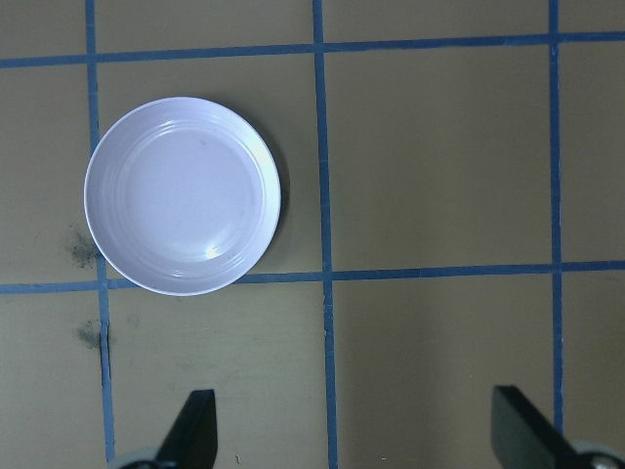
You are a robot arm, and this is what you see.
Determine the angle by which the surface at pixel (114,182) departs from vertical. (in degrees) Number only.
61
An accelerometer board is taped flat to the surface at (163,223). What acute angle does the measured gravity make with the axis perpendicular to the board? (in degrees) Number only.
2
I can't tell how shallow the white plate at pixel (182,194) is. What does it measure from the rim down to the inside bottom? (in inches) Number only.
0.9
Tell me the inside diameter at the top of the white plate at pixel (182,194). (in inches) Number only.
7.3
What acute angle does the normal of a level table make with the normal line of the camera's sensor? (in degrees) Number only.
3
